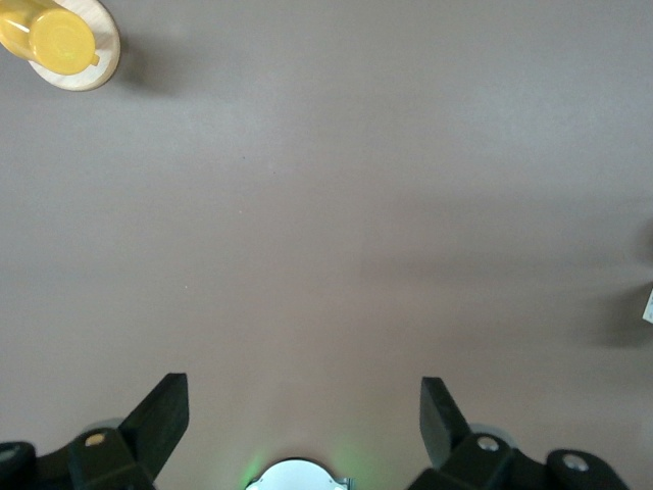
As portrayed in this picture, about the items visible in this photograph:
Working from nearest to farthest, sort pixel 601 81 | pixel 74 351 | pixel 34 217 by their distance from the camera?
pixel 601 81
pixel 34 217
pixel 74 351

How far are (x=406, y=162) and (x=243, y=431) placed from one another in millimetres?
546

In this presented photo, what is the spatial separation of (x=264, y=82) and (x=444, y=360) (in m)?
0.53

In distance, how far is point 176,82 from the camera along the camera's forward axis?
57.0cm

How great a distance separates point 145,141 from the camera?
0.59m

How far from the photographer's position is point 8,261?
24.87 inches

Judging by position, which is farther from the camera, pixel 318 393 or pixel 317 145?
pixel 318 393

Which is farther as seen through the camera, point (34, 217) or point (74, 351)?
point (74, 351)

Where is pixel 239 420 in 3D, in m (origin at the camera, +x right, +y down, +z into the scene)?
(-0.162, 0.305, 0.705)

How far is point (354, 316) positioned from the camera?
65.7cm

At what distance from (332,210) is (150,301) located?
0.34 metres

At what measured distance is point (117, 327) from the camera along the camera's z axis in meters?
0.66

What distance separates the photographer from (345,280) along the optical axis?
0.64 metres

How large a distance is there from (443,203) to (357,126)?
0.18m

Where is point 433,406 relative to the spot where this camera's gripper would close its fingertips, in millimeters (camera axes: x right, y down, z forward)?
(45, -9, -32)

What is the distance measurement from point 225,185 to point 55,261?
1.012 feet

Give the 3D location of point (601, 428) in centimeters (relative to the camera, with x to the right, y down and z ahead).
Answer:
(49.2, 32.4, 71.0)

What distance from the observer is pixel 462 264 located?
0.64 metres

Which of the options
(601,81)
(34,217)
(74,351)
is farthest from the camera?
(74,351)

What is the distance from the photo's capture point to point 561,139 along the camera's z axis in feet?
1.94

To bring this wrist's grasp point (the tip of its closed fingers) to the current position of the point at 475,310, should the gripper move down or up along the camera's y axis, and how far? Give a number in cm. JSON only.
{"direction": "down", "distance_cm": 4.0}

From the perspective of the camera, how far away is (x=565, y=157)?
0.60 m

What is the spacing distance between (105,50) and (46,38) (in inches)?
5.65

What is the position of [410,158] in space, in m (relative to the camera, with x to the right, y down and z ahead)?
(0.122, -0.137, 0.596)

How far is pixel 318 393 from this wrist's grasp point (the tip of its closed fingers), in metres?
0.56

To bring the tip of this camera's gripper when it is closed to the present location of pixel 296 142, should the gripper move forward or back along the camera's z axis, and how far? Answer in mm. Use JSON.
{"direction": "forward", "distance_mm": 426}

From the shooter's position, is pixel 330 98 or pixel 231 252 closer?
pixel 330 98
